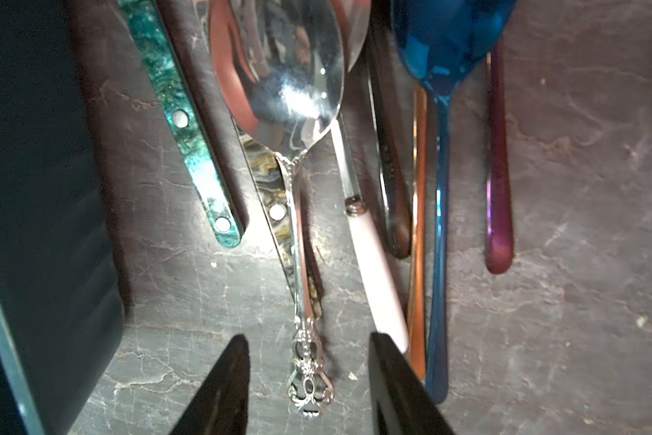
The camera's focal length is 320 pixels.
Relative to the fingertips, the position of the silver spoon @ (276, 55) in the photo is higher.
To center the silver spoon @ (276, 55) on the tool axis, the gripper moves 1.0 cm left and 7.5 cm up.
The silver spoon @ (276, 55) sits 8.2 cm from the gripper's fingertips.
